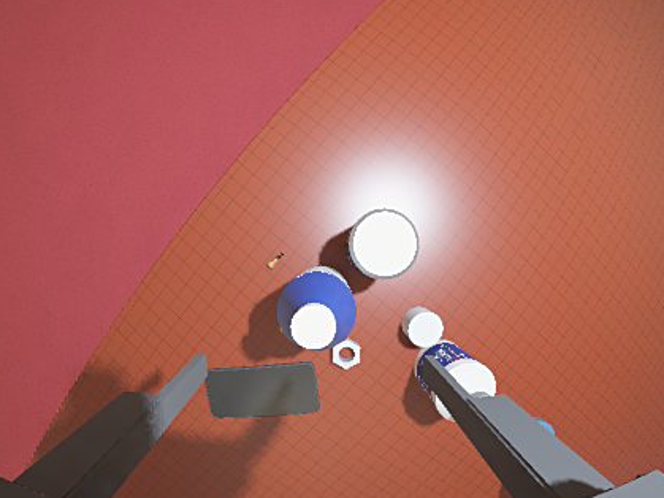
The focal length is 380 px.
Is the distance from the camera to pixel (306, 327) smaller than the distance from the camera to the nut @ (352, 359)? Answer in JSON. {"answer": true}
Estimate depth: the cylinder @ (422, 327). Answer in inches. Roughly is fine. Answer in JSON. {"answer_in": 17}
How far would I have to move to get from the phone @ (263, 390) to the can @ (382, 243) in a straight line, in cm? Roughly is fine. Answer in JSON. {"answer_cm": 25}
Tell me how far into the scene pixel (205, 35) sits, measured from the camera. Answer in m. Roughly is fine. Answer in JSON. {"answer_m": 1.31}
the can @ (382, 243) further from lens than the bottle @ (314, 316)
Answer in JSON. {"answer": true}
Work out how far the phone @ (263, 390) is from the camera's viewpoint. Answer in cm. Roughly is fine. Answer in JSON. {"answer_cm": 45}
